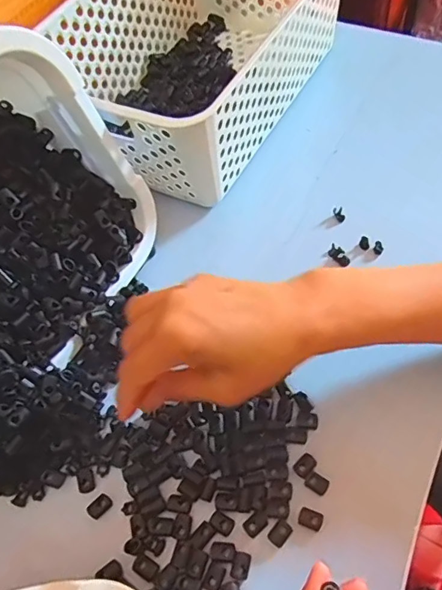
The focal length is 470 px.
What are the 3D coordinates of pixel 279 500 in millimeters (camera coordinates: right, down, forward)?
(38, 134, 302)

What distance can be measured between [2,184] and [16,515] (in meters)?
0.23

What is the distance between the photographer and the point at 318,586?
221 mm

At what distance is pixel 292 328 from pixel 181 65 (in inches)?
15.20

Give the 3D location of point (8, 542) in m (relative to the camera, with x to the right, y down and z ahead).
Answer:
(-0.138, 0.162, 0.314)

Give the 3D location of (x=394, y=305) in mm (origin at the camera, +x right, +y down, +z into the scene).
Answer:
(100, 6, 267)

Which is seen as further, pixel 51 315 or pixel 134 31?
pixel 134 31

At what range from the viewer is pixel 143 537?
0.30 m

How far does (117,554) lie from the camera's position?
0.977 feet

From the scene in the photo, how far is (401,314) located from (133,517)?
0.21m

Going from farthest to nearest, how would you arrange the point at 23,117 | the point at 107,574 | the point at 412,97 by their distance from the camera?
the point at 412,97
the point at 23,117
the point at 107,574

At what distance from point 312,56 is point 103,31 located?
0.21 metres

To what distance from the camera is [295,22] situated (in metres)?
0.41

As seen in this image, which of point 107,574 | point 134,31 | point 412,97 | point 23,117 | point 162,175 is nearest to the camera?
point 107,574

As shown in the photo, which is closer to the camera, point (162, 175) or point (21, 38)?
point (21, 38)

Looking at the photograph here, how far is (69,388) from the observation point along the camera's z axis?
0.35m

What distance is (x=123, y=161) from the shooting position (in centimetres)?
37.8

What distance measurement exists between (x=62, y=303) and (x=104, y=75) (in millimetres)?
267

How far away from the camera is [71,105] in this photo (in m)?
0.34

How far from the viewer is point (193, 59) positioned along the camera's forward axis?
1.758ft

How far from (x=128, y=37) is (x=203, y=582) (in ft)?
1.66

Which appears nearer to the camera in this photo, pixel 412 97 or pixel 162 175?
pixel 162 175

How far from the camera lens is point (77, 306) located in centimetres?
36.8
